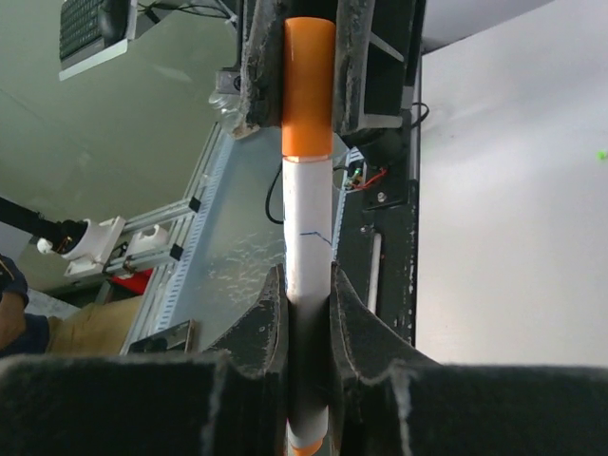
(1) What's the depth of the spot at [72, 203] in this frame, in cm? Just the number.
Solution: 190.3
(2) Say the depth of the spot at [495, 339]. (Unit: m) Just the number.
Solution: 0.411
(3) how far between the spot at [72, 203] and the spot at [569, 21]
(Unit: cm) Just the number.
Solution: 197.1
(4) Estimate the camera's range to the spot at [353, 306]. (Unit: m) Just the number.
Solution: 0.103
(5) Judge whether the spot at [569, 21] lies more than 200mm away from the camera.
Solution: Yep.
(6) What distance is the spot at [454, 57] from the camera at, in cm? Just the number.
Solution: 69.3
